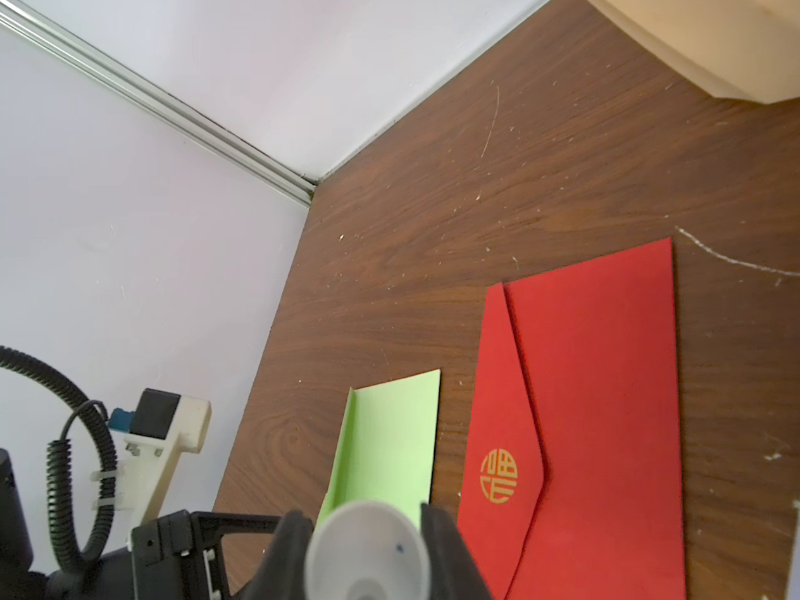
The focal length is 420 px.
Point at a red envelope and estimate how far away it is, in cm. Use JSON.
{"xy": [569, 512], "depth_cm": 20.5}
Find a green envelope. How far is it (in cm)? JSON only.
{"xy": [388, 430], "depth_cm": 34.7}
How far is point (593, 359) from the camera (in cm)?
22.8
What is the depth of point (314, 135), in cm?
67.5
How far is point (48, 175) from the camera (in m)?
0.59
